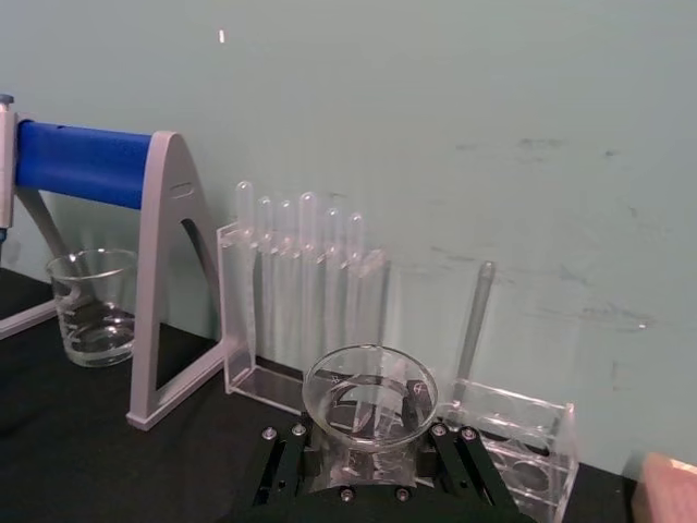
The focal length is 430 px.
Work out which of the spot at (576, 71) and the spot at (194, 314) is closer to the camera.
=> The spot at (576, 71)
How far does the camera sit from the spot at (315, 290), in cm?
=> 45.9cm
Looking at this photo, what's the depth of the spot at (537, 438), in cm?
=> 40.4cm
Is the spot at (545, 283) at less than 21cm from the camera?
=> No
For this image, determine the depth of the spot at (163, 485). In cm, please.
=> 36.0cm
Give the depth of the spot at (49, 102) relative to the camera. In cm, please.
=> 55.9cm
